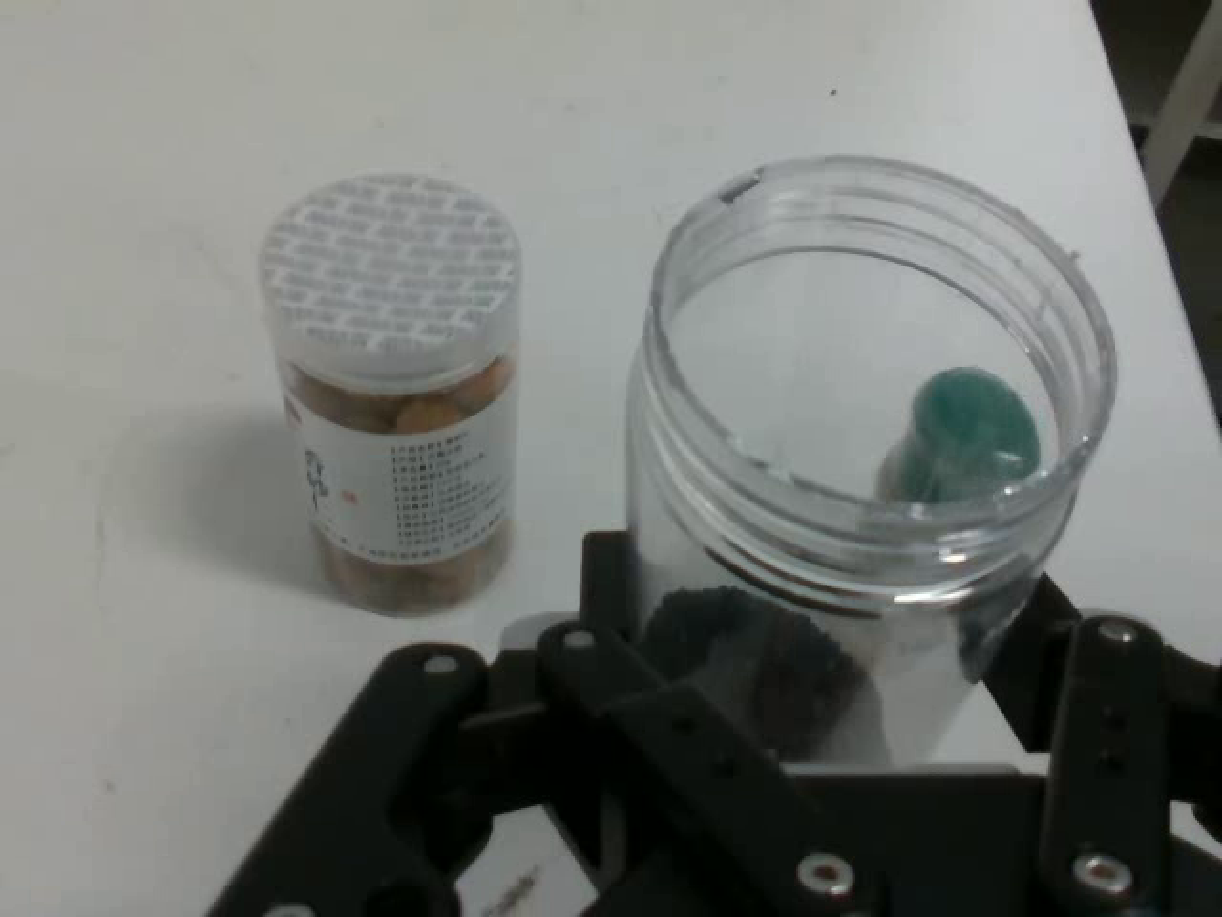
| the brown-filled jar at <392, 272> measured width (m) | 0.059 |
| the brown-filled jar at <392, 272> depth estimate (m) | 0.284 |
